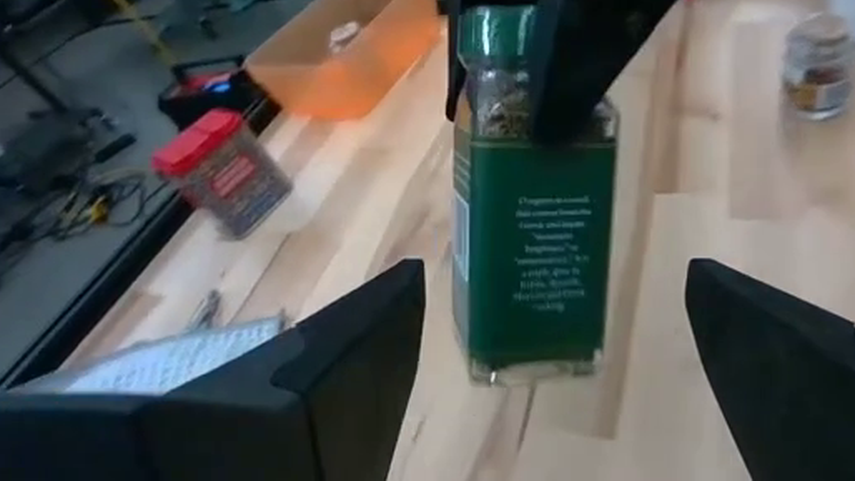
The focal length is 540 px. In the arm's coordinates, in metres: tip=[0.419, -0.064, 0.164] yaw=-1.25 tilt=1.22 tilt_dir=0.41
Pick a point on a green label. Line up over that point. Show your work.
Green label: at (529, 190)
Going straight down, the gripper lands: below the picture
Offset right in the picture: about -0.007 m
Offset up in the picture: about 0.041 m
Picture right, in the arm's axes = (cos(yaw), sin(yaw)) = (cos(-1.25), sin(-1.25)) = (0.315, -0.949)
Picture up, in the arm's axes = (-sin(yaw), cos(yaw)) = (0.949, 0.315)
Move = offset right * picture right + offset up * picture up = -0.007 * (0.315, -0.949) + 0.041 * (0.949, 0.315) = (0.037, 0.020) m
Goal = tip + move = (0.419, -0.064) + (0.037, 0.020) = (0.456, -0.044) m
Length of the move = sqrt(0.037^2 + 0.020^2) = 0.042 m
Already lined up (within 0.02 m)? 0.042 >= 0.02, so no
